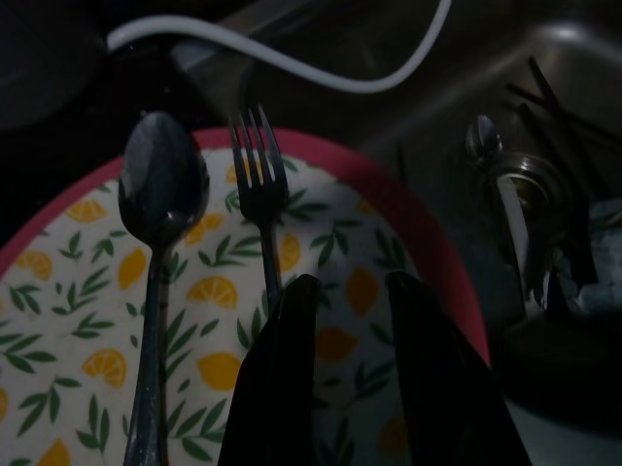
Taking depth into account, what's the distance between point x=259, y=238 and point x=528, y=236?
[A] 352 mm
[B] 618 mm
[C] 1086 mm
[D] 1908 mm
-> [A] 352 mm
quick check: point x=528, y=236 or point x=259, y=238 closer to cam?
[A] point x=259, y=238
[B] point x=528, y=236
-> [A] point x=259, y=238
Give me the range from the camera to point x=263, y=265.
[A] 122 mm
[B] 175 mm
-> [B] 175 mm
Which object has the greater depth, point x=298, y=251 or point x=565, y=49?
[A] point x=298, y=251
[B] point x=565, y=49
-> [B] point x=565, y=49
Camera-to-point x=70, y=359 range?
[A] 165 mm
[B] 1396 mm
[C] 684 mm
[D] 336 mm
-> [A] 165 mm
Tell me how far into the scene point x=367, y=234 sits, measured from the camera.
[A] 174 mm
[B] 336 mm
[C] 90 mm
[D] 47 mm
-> [A] 174 mm
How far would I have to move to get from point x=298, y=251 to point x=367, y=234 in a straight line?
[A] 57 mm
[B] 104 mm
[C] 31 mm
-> [C] 31 mm
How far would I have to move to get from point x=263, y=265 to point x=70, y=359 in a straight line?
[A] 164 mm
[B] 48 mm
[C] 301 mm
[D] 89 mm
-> [D] 89 mm
